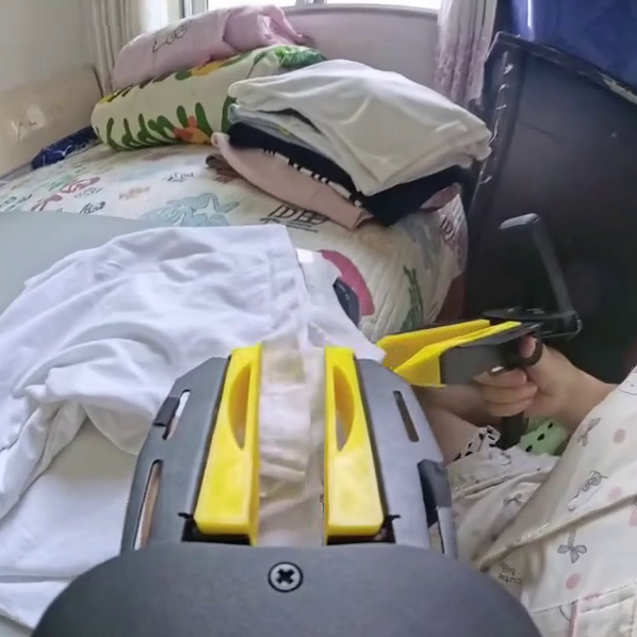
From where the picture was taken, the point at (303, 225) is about 61 cm away.
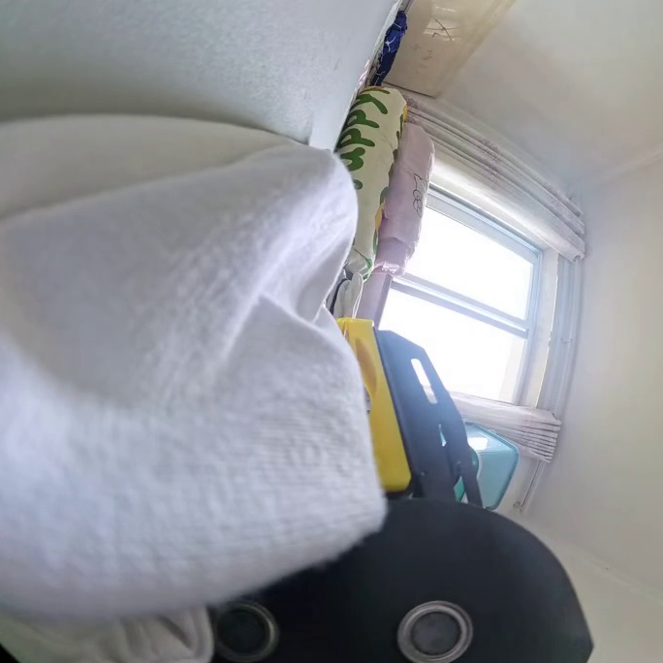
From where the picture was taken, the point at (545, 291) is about 278 cm away.
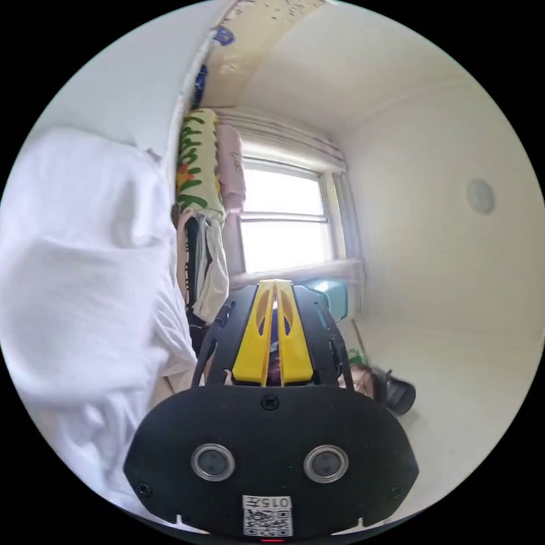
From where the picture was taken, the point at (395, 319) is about 278 cm away.
